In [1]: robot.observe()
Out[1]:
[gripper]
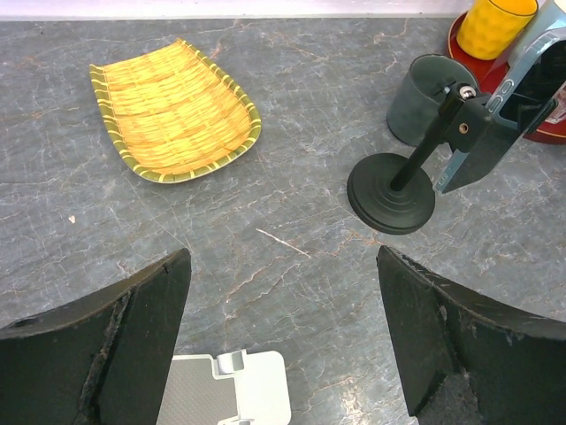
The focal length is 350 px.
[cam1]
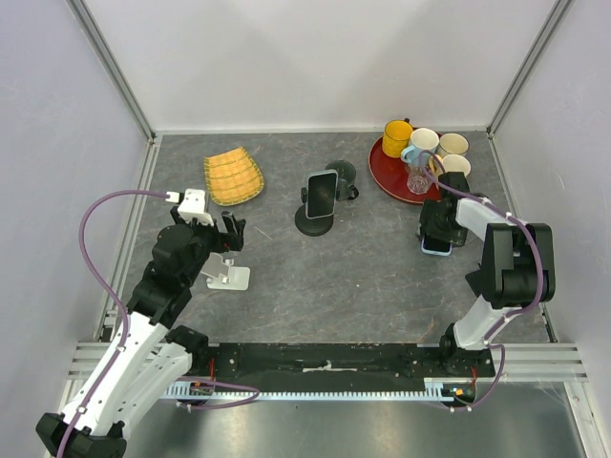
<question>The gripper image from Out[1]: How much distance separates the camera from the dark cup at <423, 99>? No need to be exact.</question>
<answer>approximately 41 cm</answer>
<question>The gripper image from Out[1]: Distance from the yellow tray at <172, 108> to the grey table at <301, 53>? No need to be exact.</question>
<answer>approximately 22 cm</answer>
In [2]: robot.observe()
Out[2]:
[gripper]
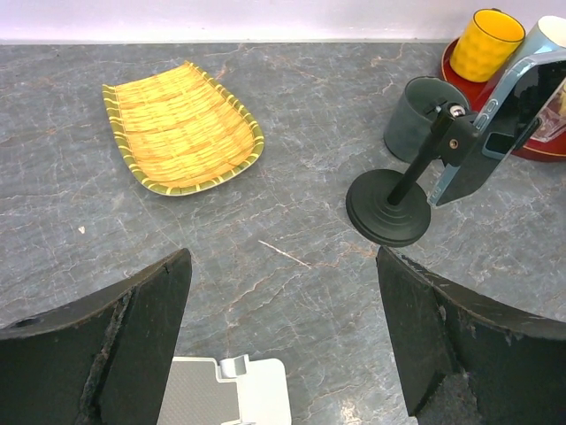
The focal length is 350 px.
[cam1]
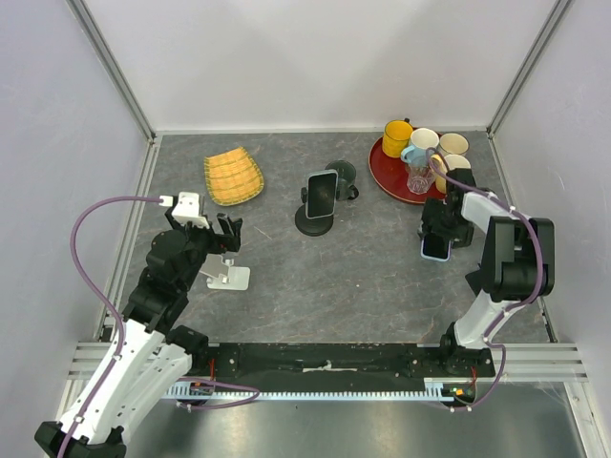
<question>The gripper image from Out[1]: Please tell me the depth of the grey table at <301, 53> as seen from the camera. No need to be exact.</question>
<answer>approximately 54 cm</answer>
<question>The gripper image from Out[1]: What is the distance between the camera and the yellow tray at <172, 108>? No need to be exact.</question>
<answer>approximately 45 cm</answer>
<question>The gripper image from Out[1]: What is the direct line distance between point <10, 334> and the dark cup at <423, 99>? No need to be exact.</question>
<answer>approximately 44 cm</answer>
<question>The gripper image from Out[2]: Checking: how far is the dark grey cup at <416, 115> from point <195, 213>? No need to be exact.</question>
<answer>approximately 30 cm</answer>
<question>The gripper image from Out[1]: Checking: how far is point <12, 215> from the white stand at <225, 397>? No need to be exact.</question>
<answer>approximately 30 cm</answer>
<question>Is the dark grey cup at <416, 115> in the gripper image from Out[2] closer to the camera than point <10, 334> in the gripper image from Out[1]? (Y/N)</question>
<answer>N</answer>
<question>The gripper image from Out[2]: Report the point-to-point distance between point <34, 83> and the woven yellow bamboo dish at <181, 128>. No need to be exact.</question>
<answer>approximately 22 cm</answer>
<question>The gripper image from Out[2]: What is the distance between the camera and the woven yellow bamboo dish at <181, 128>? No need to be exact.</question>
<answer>approximately 47 cm</answer>
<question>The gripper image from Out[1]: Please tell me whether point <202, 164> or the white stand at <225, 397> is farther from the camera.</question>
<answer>point <202, 164></answer>
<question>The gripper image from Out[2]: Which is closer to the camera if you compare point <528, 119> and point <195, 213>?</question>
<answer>point <528, 119></answer>
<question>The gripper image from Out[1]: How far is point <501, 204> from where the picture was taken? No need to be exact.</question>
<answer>approximately 46 cm</answer>
